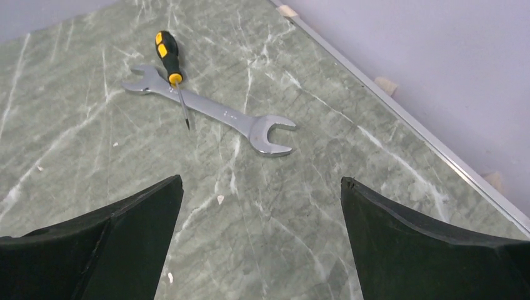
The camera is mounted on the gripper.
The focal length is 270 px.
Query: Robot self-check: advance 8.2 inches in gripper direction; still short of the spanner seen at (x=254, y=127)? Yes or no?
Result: No.
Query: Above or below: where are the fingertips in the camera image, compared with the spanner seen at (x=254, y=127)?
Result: Below.
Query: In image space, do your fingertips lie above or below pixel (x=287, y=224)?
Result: Above.
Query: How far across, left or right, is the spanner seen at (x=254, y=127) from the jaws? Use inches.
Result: Left by 0.4 inches.
